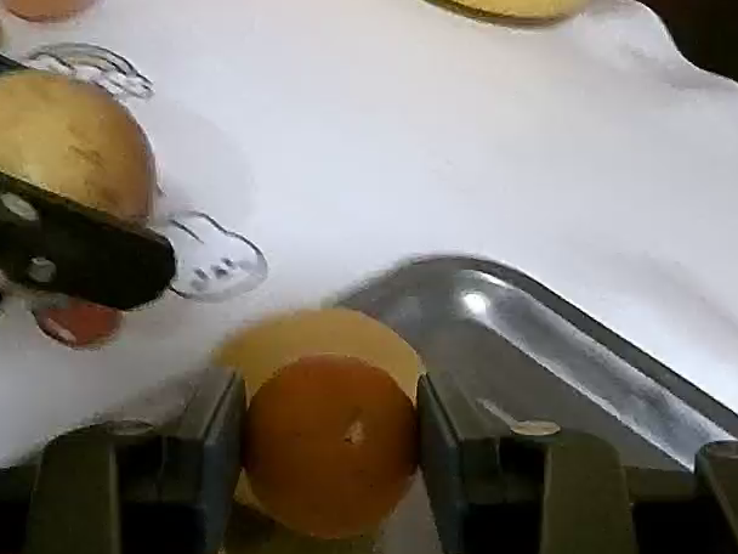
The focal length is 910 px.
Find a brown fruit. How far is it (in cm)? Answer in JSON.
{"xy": [330, 430], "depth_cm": 13.3}
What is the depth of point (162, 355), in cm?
26.4
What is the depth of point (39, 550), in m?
0.069
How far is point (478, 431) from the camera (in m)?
0.112
